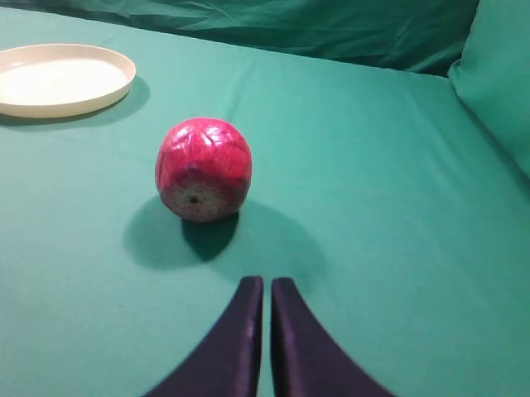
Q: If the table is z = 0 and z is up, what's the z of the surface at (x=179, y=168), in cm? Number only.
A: 6.2
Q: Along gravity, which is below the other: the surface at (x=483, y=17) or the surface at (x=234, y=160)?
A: surface at (x=234, y=160)
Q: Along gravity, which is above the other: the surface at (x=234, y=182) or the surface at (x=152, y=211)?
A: surface at (x=234, y=182)
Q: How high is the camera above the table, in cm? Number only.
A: 23.6
